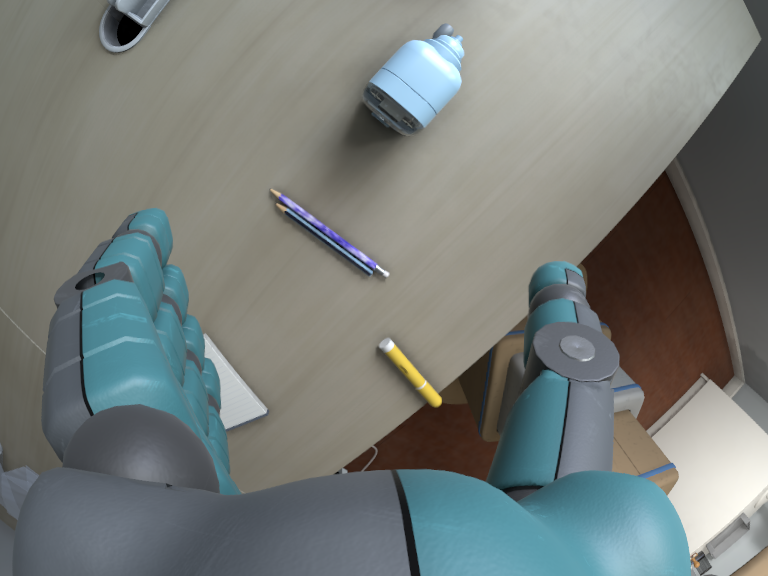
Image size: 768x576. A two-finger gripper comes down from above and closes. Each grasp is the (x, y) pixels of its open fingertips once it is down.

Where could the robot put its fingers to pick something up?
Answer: [[386, 45], [457, 106]]

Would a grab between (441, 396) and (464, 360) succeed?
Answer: No

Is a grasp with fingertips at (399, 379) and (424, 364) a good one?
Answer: Yes

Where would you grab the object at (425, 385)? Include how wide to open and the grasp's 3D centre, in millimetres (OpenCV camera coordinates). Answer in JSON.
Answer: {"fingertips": [[399, 379], [424, 364]], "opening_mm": 38, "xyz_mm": [35, 106, 467]}

